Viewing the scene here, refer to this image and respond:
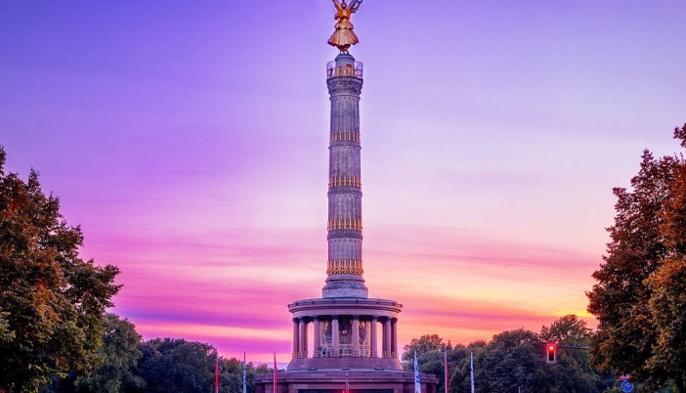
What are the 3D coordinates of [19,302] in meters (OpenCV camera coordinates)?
(-12.54, 4.10, 45.20)

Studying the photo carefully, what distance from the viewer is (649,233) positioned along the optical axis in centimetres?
5678

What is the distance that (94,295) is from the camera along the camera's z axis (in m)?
59.8

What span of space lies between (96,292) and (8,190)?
34.9 ft

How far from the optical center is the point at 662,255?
2188 inches

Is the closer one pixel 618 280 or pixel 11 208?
pixel 11 208

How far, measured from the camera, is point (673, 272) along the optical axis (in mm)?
43048

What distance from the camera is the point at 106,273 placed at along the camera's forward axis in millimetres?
60320

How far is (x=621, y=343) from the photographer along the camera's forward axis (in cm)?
5470

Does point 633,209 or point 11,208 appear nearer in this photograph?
point 11,208

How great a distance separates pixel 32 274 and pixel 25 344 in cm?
291

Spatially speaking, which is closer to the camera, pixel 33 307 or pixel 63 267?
pixel 33 307

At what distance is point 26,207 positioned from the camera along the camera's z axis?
51673mm

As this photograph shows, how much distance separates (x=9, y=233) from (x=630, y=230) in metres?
29.8

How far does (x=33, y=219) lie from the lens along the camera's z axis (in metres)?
55.0

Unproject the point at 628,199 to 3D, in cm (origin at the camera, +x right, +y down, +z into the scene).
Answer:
(1458, 17, 5929)

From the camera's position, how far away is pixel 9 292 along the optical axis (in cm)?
4523

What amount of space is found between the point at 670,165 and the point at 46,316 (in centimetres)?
3025

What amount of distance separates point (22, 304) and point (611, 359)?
91.1 feet

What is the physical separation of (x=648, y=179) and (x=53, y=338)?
98.0 ft

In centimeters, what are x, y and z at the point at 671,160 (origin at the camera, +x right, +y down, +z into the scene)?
(1621, -176, 5729)
